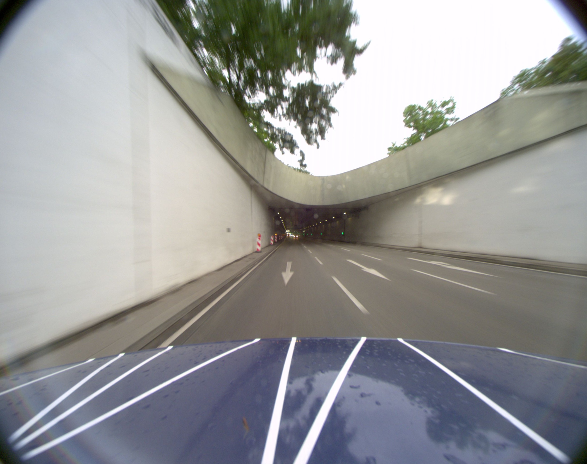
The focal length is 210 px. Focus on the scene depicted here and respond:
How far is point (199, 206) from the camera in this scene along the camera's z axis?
6.82 m

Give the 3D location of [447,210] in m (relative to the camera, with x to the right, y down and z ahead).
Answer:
(9.90, -1.52, 13.37)

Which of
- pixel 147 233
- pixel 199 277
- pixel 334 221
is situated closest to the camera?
pixel 147 233

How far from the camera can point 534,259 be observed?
8626 millimetres

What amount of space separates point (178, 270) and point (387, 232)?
806 inches

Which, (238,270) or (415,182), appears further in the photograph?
(415,182)

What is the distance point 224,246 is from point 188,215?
3242 millimetres

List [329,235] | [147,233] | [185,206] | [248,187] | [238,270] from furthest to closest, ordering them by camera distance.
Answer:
[329,235]
[248,187]
[238,270]
[185,206]
[147,233]

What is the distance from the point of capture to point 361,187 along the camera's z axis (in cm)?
2158

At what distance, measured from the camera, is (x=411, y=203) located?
17297 mm

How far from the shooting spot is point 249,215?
1475 centimetres

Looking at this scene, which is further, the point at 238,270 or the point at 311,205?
the point at 311,205

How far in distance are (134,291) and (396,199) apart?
20753 millimetres

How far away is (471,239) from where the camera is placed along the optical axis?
38.0 feet

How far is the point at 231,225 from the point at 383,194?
14.7m

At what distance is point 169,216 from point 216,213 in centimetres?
322

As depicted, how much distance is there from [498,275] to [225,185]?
11.3 meters

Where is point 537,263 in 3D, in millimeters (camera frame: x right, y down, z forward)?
(9987, 1208, 8483)

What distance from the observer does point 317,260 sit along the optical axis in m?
12.3

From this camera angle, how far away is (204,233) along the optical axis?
283 inches

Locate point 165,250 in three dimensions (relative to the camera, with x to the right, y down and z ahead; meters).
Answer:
(-3.13, 0.39, 5.00)

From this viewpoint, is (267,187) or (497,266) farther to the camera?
(267,187)

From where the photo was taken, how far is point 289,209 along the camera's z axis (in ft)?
96.4
